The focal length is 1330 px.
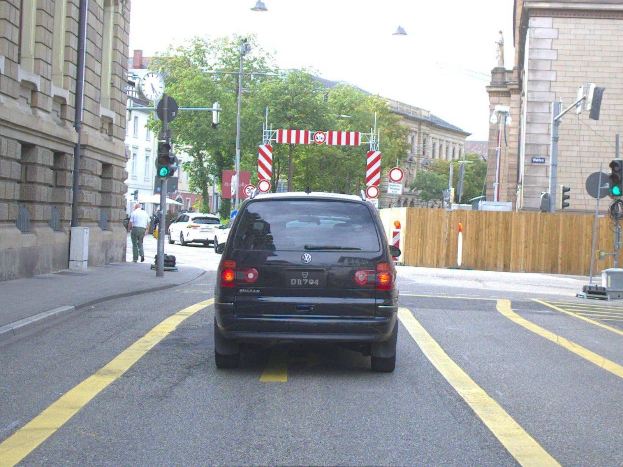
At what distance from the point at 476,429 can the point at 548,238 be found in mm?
34915

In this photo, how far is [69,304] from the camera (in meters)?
20.6

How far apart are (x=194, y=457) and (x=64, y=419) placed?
182 cm

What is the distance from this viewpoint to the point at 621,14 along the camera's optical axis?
48.7 meters

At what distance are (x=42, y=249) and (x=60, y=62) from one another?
171 inches

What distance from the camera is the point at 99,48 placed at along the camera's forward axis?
3201cm

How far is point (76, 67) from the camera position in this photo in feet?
102

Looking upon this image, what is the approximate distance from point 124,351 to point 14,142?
1089 cm

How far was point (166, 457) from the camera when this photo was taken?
8307 mm

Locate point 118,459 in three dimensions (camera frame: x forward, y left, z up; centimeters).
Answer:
(830, 120, -139)

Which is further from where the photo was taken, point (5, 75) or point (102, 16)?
point (102, 16)

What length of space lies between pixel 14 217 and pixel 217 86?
53313mm

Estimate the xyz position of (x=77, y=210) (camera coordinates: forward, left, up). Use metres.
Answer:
(30.84, 5.42, 0.53)

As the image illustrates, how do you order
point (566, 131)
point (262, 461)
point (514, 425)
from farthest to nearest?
point (566, 131)
point (514, 425)
point (262, 461)

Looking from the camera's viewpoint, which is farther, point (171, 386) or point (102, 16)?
point (102, 16)

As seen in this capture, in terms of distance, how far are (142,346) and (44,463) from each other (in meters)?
6.86

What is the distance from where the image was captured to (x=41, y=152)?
90.4 ft

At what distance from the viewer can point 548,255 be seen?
4396 cm

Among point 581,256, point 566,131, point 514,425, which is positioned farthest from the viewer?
point 566,131

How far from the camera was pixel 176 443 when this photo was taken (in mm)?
8821

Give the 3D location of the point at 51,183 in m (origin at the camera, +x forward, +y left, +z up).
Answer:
(28.05, 5.48, 1.04)

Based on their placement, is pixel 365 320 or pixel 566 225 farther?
pixel 566 225

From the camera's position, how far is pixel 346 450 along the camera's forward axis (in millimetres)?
8737
